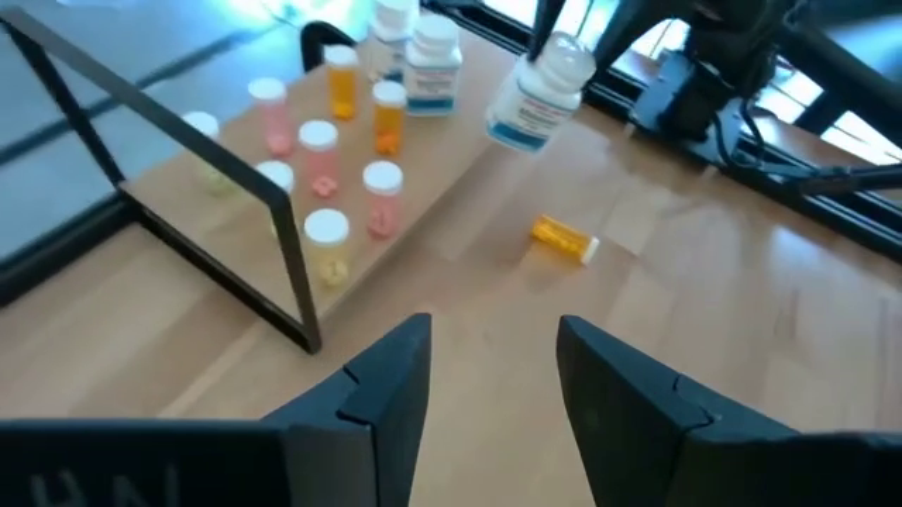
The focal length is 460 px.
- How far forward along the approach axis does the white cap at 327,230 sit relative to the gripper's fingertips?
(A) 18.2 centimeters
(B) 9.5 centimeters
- A
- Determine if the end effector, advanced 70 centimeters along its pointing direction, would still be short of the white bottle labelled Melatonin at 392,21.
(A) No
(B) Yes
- A
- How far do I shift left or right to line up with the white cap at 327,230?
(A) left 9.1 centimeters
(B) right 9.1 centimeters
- A
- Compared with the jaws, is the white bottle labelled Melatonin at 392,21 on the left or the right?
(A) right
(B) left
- B
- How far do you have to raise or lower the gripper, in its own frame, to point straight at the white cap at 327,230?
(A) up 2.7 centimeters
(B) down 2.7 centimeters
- B
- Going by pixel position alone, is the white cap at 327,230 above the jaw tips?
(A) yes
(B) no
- A
